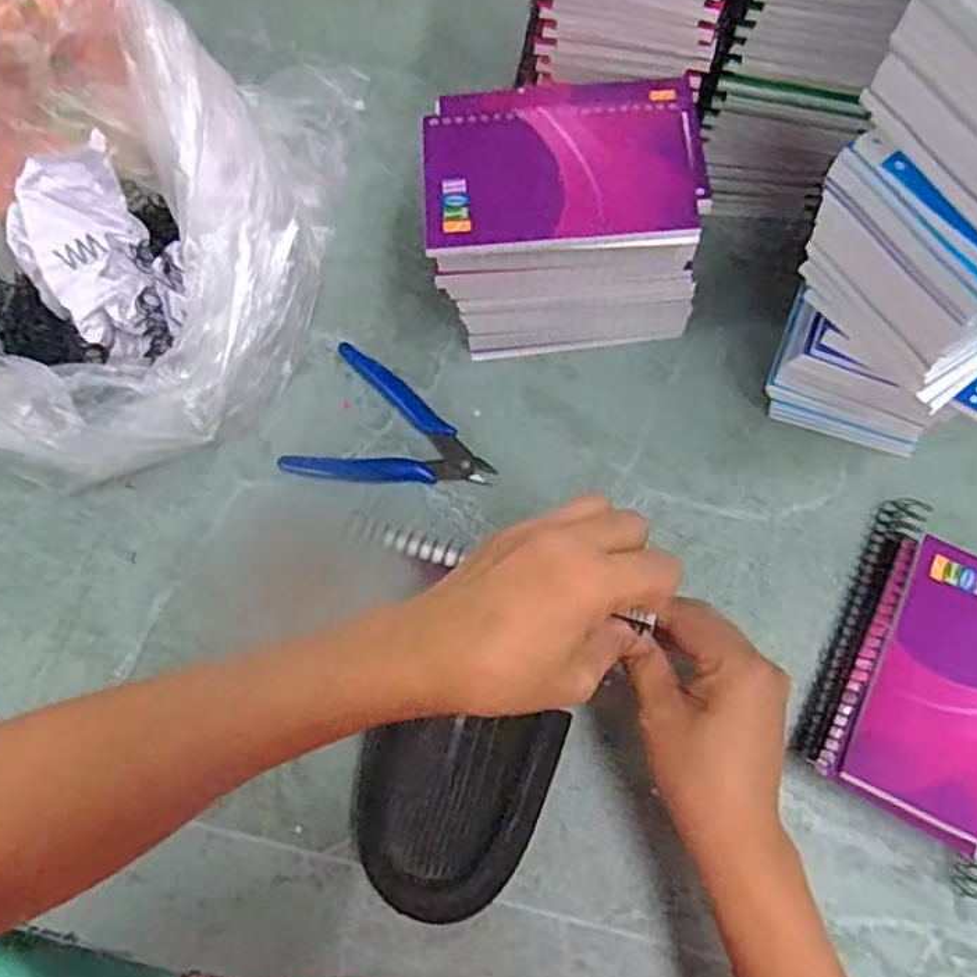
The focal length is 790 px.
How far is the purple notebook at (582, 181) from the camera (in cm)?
39.3
